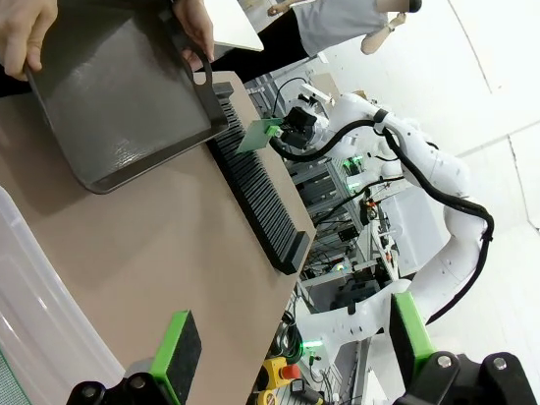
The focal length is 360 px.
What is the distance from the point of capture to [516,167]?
3.716 m

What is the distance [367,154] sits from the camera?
3.250 metres

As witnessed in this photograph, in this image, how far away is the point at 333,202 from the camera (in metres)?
2.669

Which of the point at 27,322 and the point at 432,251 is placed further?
the point at 432,251

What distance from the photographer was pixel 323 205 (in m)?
2.727

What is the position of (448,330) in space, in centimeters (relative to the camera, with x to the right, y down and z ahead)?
(192.2, 135.9, 332.7)

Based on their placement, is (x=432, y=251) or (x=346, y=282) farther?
(x=346, y=282)

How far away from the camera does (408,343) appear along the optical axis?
104mm

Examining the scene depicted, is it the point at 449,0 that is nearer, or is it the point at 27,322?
the point at 27,322

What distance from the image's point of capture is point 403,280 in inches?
39.94

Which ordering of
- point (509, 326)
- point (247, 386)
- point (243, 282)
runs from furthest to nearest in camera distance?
1. point (509, 326)
2. point (243, 282)
3. point (247, 386)

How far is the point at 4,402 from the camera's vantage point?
23.4 centimetres

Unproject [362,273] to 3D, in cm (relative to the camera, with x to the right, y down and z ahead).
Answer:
(95.9, 72.9, 354.4)

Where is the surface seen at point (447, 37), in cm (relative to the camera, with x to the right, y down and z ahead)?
(203.4, -188.0, 342.9)

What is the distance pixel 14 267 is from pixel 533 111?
188.13 inches

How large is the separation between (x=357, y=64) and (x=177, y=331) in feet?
13.776

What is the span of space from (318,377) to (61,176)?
98.1cm

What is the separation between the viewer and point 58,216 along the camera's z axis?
38.3 cm

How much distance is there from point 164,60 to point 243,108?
1.531 ft

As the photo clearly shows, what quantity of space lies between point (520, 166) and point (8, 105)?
4.841 meters

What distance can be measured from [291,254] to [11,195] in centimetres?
65.8

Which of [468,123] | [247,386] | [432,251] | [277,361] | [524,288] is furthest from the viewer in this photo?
[468,123]

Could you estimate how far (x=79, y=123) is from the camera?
38.8 cm
